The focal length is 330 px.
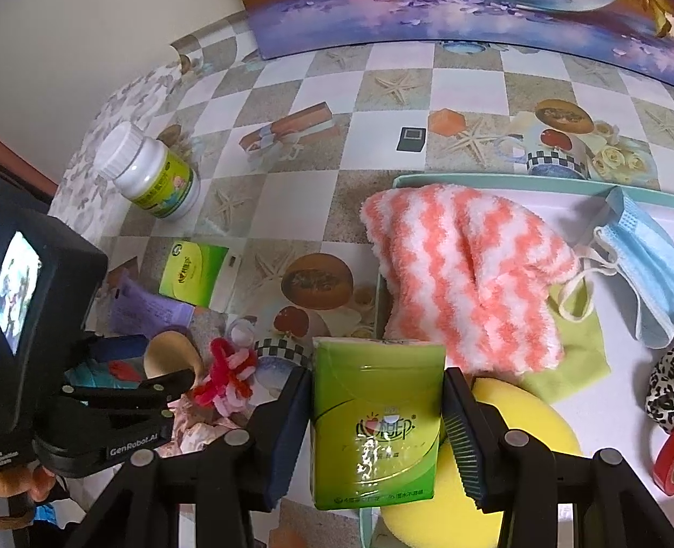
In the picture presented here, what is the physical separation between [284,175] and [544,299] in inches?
8.54

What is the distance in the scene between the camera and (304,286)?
0.759 feet

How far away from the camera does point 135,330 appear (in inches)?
10.13

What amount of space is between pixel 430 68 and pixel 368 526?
1.186 feet

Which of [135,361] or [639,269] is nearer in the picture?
[639,269]

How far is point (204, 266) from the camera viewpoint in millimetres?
237

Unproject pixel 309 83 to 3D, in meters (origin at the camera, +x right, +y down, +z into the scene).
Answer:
(-0.033, -0.195, 0.301)

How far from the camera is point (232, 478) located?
0.206ft

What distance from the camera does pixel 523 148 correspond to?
0.685 feet

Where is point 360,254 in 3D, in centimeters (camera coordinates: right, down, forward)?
(1.6, -1.4, 22.5)

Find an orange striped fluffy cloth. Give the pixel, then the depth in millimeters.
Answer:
(464,278), 152 millimeters

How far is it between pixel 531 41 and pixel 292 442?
378mm

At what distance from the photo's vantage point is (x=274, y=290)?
238mm

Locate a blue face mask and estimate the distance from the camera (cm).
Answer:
[646, 274], 13.4 cm

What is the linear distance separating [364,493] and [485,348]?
87 millimetres

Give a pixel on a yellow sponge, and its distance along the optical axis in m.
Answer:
(449,523), 0.117 m

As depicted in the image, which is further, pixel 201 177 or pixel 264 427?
pixel 201 177

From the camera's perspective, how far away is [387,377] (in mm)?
106

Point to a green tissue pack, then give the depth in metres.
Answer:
(378, 414), 0.104 metres

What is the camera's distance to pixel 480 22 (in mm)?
236

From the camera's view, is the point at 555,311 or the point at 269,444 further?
the point at 555,311
